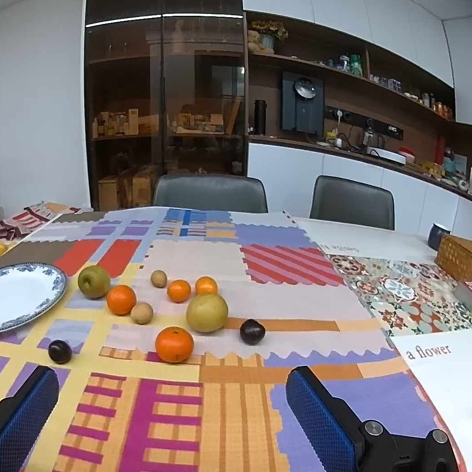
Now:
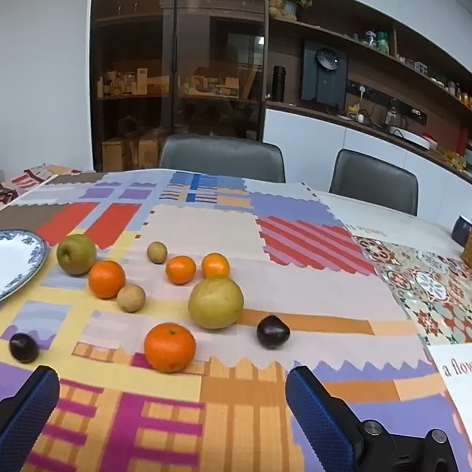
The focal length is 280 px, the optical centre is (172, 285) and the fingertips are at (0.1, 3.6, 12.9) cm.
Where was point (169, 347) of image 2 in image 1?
[174, 343]
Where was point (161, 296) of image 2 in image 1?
[164, 312]
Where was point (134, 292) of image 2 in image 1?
[144, 309]
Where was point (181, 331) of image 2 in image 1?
[182, 331]
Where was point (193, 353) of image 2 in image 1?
[192, 349]
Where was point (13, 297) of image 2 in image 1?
[43, 317]
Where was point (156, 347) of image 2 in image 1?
[164, 343]
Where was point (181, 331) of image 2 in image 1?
[182, 332]
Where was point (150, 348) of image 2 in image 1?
[160, 344]
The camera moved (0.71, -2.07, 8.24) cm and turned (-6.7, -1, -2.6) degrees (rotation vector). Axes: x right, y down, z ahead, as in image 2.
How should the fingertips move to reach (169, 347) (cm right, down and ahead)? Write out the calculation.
In image 1: (174, 343)
Lens distortion: small
With the camera's turn undone = (174, 343) rotated by (6.7, 1, 2.6) degrees = (177, 310)
Disparity in y = 310 - 347 = -37 px
Pixels from centre = 310 - 285 = 25 px
Depth = (focal length * move down - pixels from centre * move ahead) / disparity = (280 * (-2.07) - 25 * 8.24) / (-37) = (-579.6 - 206) / (-37) = -785.6 / (-37) = 21.2 cm
Right of the camera = (x - centre x) * depth / focal length = (169 - 172) * 21.2 / 280 = -0.2 cm
Down from the camera = (y - centre y) * depth / focal length = (347 - 285) * 21.2 / 280 = 4.7 cm
Offset = (right, down, depth) - fingertips = (-0.2, 4.7, 21.2) - (0.1, 3.6, 12.9) = (-0.3, 1.1, 8.3) cm
Between the fingers? no
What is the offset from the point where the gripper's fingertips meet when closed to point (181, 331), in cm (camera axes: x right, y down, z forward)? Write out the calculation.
In image 1: (182, 331)
Lens distortion: small
With the camera's turn undone = (182, 331) rotated by (6.7, 1, 2.6) degrees = (185, 298)
Disparity in y = 298 - 331 = -33 px
Pixels from centre = 298 - 285 = 13 px
Depth = (focal length * move down - pixels from centre * move ahead) / disparity = (280 * (-2.07) - 13 * 8.24) / (-33) = (-579.6 - 107.12) / (-33) = -686.72 / (-33) = 20.8 cm
Right of the camera = (x - centre x) * depth / focal length = (181 - 172) * 20.8 / 280 = 0.7 cm
Down from the camera = (y - centre y) * depth / focal length = (331 - 285) * 20.8 / 280 = 3.4 cm
Offset = (right, down, depth) - fingertips = (0.7, 3.4, 20.8) - (0.1, 3.6, 12.9) = (0.6, -0.2, 7.9) cm
Between the fingers? no
